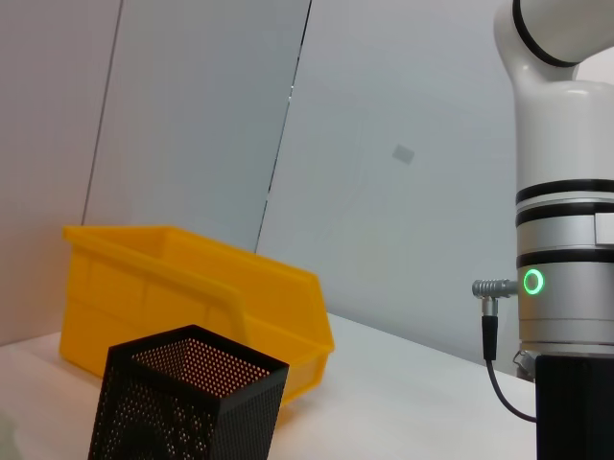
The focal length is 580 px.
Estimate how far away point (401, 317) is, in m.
0.898
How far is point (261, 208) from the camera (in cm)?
94.7
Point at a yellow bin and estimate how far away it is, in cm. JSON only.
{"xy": [193, 298], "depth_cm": 45.1}
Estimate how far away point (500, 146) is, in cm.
84.2
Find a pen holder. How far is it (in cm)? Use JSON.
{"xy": [182, 402], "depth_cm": 28.5}
